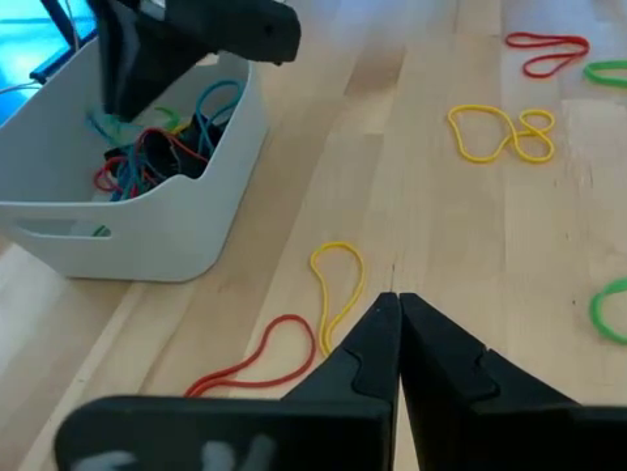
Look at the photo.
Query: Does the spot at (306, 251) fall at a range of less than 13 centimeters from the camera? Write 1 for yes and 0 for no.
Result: 0
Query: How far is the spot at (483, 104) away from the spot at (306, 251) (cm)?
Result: 20.8
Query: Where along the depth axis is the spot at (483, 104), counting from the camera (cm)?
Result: 35.1
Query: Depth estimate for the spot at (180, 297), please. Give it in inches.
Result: 10.6
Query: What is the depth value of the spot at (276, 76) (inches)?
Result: 17.1
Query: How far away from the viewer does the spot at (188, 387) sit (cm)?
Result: 22.6
